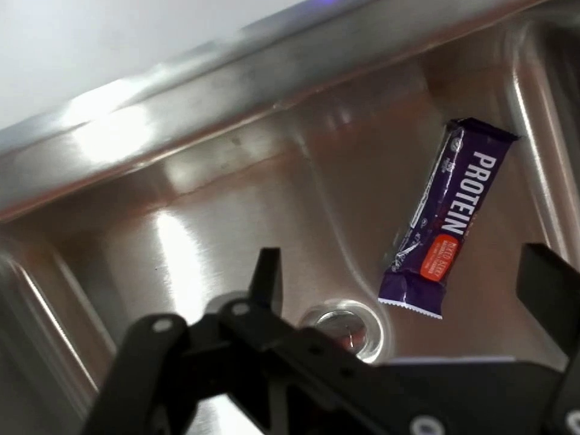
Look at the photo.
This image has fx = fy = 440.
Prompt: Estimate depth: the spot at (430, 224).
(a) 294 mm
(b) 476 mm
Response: (a)

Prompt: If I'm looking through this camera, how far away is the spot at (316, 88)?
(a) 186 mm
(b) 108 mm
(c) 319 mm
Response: (a)

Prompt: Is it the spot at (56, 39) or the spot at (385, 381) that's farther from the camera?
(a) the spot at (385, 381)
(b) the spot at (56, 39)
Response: (b)

